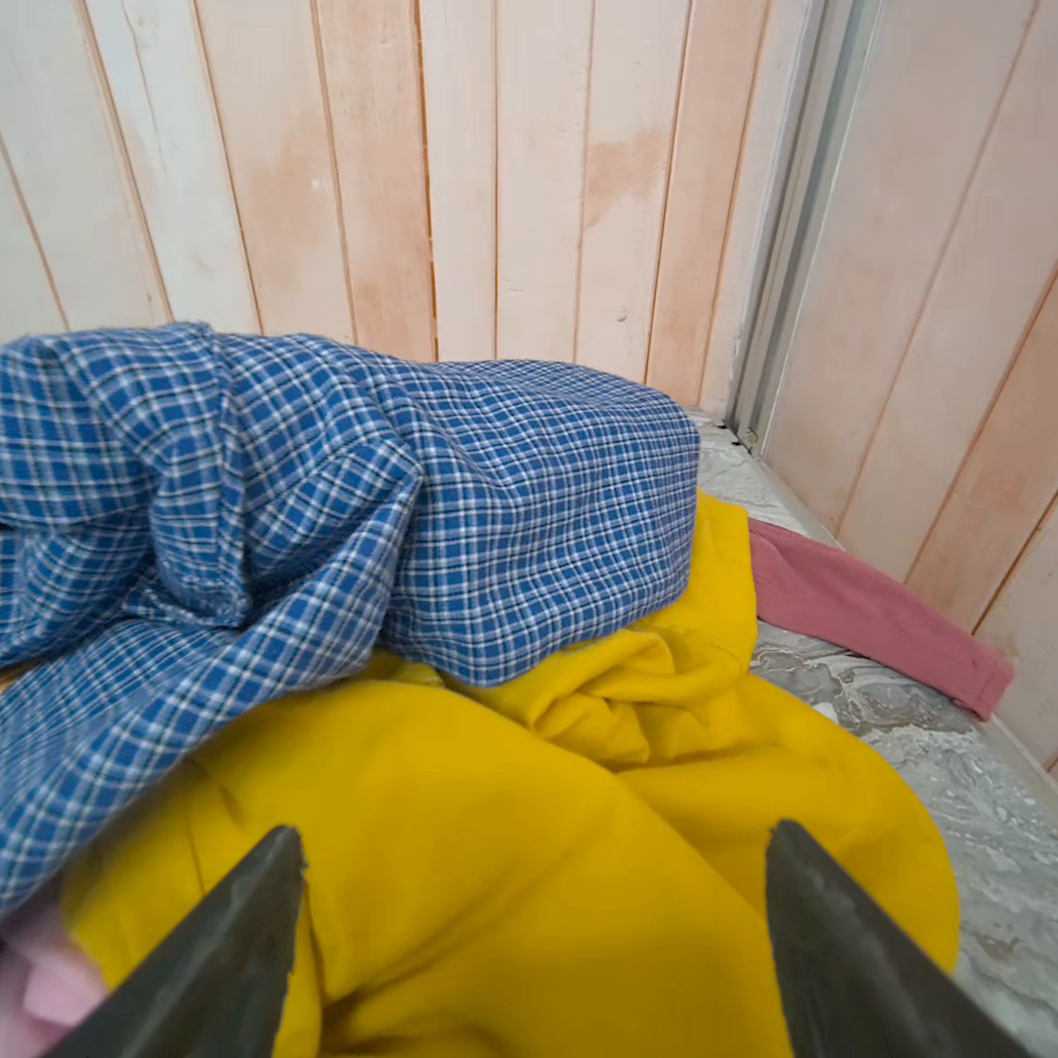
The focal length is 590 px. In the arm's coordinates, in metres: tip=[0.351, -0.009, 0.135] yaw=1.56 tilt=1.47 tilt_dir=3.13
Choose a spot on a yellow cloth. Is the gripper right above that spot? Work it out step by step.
Yellow cloth: pixel (551, 825)
Spot straight below the gripper: (522, 1023)
Offset right in the picture ≈ 0.007 m
Offset up in the picture ≈ 0.031 m
Picture right, in the arm's axes = (cos(yaw), sin(yaw)) = (cos(1.56), sin(1.56)) = (0.011, 1.000)
Picture up, in the arm's axes = (-sin(yaw), cos(yaw)) = (-1.000, 0.011)
Move = offset right × picture right + offset up × picture up = 0.007 × (0.011, 1.000) + 0.031 × (-1.000, 0.011) = (-0.031, 0.007) m
Target = tip + move = (0.351, -0.009) + (-0.031, 0.007) = (0.320, -0.002) m
Length of the move = √((-0.031)² + 0.007²) = 0.032 m
Lined up (within 0.02 m)? 0.032 ≥ 0.02, so no
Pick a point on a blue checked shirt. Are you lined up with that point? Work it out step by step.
Blue checked shirt: pixel (238, 512)
Spot straight below the gripper: (522, 1023)
Offset right in the picture ≈ -0.067 m
Offset up in the picture ≈ 0.066 m
Picture right, in the arm's axes = (cos(yaw), sin(yaw)) = (cos(1.56), sin(1.56)) = (0.011, 1.000)
Picture up, in the arm's axes = (-sin(yaw), cos(yaw)) = (-1.000, 0.011)
Move = offset right × picture right + offset up × picture up = -0.067 × (0.011, 1.000) + 0.066 × (-1.000, 0.011) = (-0.067, -0.066) m
Target = tip + move = (0.351, -0.009) + (-0.067, -0.066) = (0.284, -0.075) m
Length of the move = √((-0.067)² + (-0.066)²) = 0.094 m
Lined up (within 0.02 m)? 0.094 ≥ 0.02, so no
